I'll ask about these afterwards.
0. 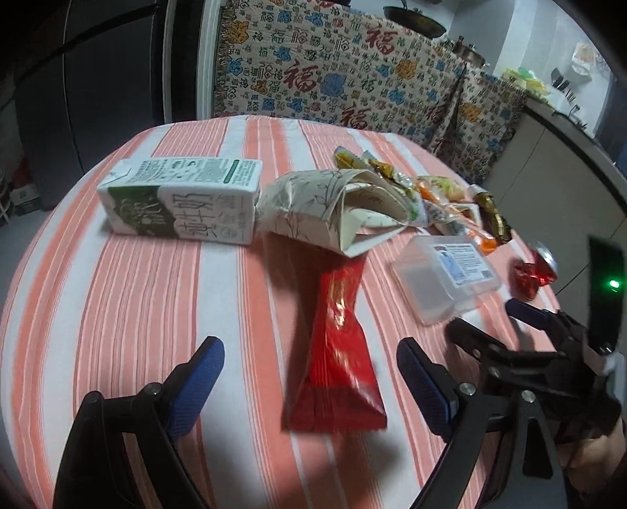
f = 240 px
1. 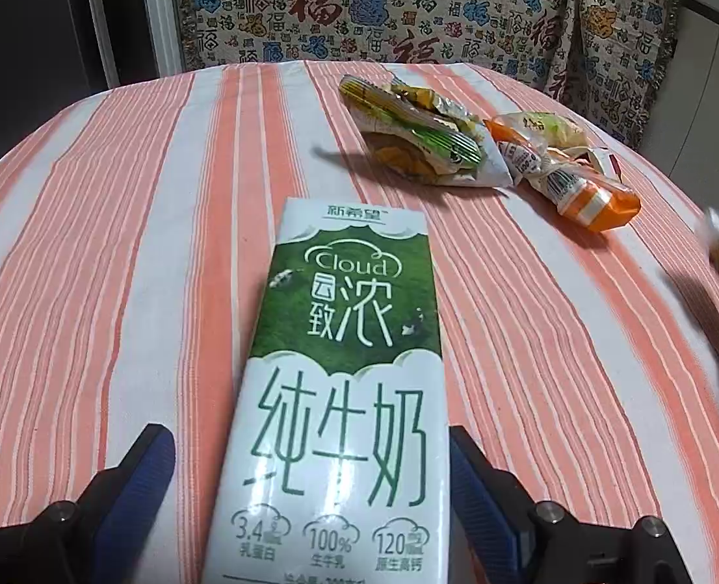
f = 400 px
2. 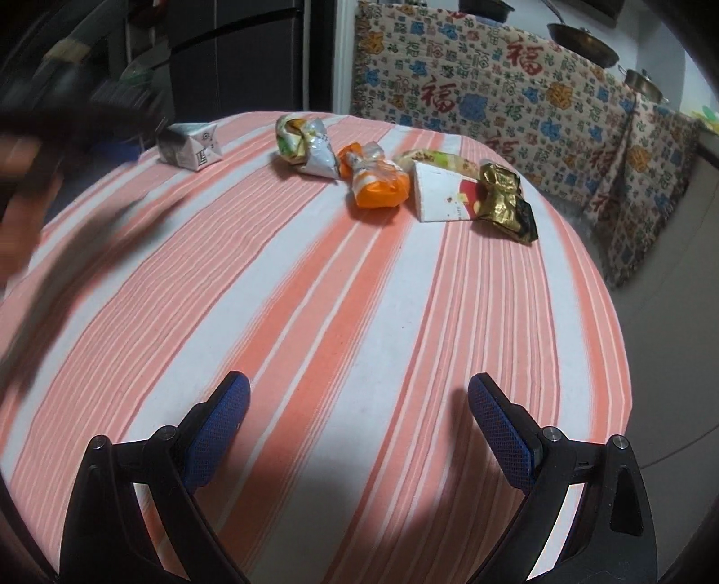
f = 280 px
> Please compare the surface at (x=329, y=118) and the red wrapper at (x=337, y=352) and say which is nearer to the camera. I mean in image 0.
the red wrapper at (x=337, y=352)
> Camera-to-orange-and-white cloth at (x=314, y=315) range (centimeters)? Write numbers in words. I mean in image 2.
fourteen centimetres
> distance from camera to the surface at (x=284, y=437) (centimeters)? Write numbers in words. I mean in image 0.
ten centimetres
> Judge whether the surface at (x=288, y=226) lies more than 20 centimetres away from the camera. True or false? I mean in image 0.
false
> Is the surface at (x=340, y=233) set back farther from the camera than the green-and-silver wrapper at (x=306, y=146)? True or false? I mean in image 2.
false
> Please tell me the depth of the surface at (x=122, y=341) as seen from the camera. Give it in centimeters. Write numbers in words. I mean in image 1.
thirteen centimetres
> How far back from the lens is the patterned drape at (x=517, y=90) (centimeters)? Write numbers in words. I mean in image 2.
fifty-seven centimetres
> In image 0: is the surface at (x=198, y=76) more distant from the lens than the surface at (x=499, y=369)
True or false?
true
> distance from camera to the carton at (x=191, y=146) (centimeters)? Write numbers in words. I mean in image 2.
twenty-three centimetres
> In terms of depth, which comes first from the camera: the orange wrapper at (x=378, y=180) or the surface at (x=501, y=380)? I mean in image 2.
the surface at (x=501, y=380)
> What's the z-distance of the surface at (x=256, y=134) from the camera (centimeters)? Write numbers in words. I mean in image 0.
twenty-eight centimetres
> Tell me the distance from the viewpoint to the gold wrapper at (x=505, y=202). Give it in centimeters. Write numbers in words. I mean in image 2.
nineteen centimetres
